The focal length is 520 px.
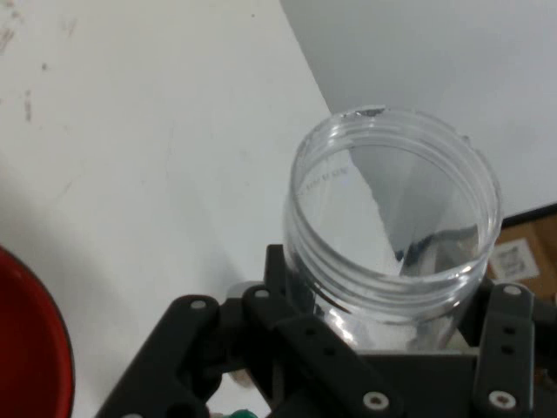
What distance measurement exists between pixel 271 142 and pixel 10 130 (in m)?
0.320

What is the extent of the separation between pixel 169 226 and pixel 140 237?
0.034 m

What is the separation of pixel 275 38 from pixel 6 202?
0.476 metres

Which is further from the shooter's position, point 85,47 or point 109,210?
point 85,47

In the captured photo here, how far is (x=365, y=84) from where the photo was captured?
3.309 ft

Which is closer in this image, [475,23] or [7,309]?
[7,309]

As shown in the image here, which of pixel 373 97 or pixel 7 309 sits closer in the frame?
pixel 7 309

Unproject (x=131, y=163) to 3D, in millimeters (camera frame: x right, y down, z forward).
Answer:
(-127, -38, 454)

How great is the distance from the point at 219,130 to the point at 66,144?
0.624ft

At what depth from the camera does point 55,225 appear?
0.380 metres

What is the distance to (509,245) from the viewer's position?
4.210 feet

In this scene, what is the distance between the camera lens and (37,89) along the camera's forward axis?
40.3cm

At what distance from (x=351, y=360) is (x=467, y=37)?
2.914 feet

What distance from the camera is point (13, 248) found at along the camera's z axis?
351 mm

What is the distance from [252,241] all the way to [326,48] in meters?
0.531

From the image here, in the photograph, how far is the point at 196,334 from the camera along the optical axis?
0.414 ft

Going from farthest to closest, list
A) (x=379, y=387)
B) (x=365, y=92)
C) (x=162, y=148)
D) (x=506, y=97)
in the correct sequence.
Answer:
(x=365, y=92) → (x=506, y=97) → (x=162, y=148) → (x=379, y=387)

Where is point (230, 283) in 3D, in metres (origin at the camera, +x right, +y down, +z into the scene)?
(-0.047, 0.073, 0.504)

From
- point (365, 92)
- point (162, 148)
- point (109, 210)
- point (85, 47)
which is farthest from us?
point (365, 92)

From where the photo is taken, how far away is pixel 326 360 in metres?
0.105

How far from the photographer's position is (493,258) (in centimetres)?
131.0

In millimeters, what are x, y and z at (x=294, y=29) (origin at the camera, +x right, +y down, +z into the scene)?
(27, -315, 930)

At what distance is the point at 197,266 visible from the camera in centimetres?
47.7
